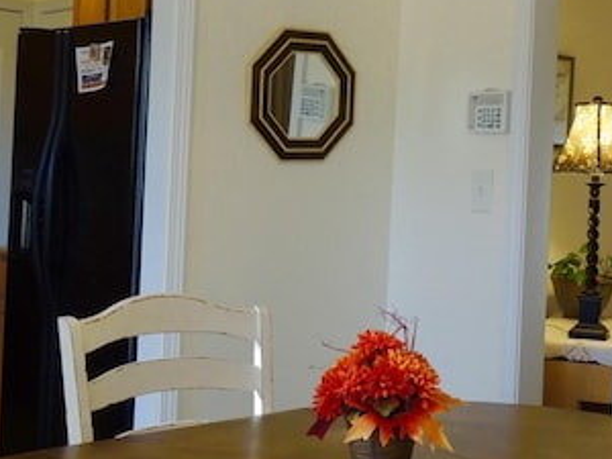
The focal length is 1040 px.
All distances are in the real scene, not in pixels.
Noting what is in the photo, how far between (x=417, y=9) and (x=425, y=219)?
0.74 metres

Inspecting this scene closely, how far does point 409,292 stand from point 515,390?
0.57 m

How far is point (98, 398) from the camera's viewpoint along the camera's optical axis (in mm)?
2018

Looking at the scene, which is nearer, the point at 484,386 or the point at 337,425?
the point at 337,425

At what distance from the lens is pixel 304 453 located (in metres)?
1.82

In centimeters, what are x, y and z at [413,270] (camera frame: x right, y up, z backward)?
(38, -14, -365)

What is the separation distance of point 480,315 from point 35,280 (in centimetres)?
154

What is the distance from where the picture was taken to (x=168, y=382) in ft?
7.08

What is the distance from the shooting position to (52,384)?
370 cm

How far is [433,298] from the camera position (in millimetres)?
3573

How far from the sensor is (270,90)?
3357mm

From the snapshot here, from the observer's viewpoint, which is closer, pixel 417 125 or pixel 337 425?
pixel 337 425

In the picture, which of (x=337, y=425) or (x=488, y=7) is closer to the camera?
(x=337, y=425)

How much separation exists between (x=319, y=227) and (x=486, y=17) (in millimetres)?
898

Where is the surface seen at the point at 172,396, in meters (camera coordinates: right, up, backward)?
(-0.39, -0.50, -3.24)

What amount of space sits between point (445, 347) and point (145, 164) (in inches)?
45.6

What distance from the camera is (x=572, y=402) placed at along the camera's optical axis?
357cm

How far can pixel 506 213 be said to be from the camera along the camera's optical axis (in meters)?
3.30

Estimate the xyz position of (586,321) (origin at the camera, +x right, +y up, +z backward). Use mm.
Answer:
(1004, -331, -3682)

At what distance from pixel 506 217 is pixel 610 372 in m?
0.66

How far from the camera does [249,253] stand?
11.1ft
